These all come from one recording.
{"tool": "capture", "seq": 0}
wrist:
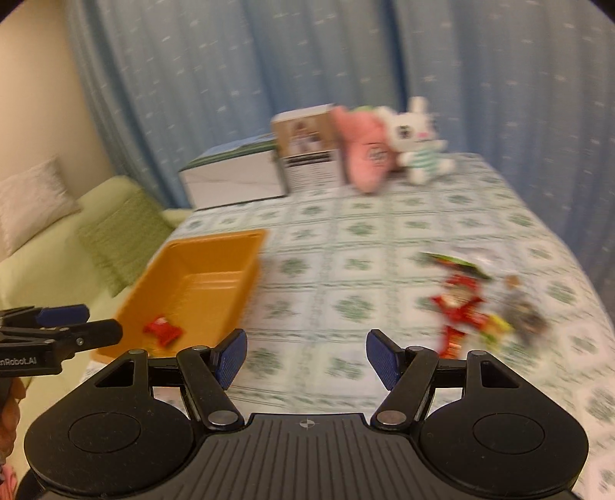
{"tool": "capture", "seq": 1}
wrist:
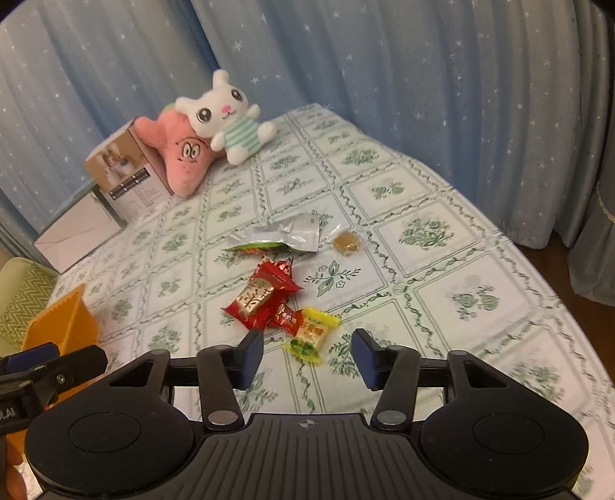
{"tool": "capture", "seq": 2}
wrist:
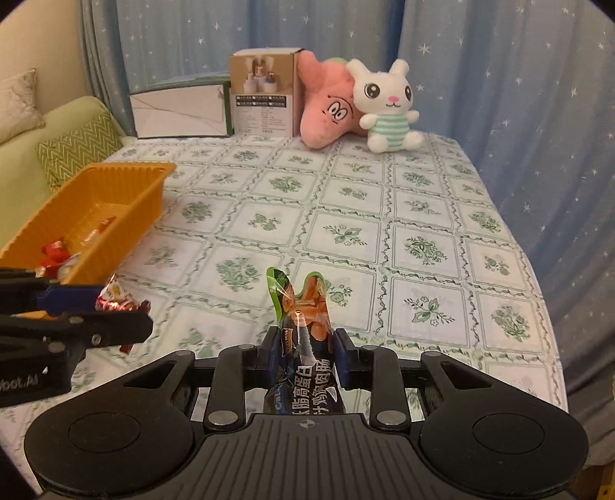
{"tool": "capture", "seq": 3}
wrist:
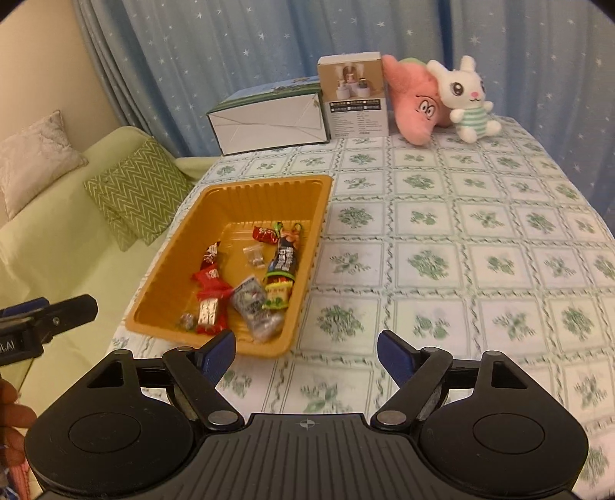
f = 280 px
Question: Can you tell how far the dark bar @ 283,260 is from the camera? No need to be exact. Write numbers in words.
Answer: Three hundred seventy-two millimetres

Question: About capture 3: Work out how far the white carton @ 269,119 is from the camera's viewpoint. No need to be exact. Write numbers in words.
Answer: Five hundred eighty-two millimetres

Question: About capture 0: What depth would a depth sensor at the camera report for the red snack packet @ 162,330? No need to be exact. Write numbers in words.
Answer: Three hundred eighty-three millimetres

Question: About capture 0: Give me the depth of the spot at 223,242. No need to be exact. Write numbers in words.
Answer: Four hundred sixty-five millimetres

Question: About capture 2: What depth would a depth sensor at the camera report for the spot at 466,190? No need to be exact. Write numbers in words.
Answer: Four hundred twenty-five millimetres

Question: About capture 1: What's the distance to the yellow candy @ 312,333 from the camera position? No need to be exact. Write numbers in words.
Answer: Two hundred thirty millimetres

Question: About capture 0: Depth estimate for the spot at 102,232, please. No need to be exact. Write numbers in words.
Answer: One thousand fifty-four millimetres

